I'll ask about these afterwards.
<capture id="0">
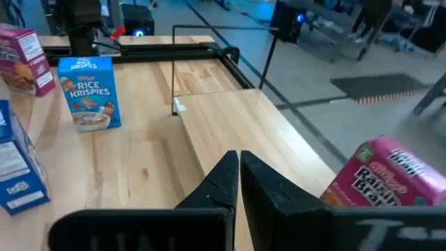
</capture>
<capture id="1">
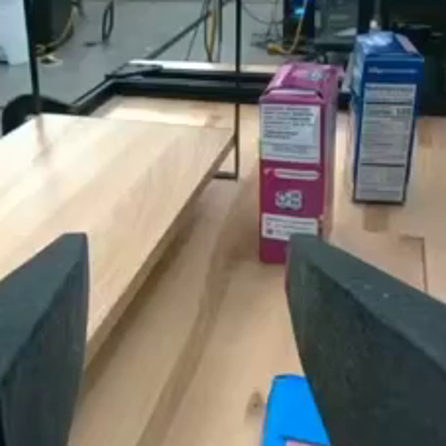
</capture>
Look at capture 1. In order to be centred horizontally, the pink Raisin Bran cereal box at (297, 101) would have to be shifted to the left.
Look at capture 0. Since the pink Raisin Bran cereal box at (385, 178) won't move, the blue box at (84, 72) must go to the right in the image to meet it.
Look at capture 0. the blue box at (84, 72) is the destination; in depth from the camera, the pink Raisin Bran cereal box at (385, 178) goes farther
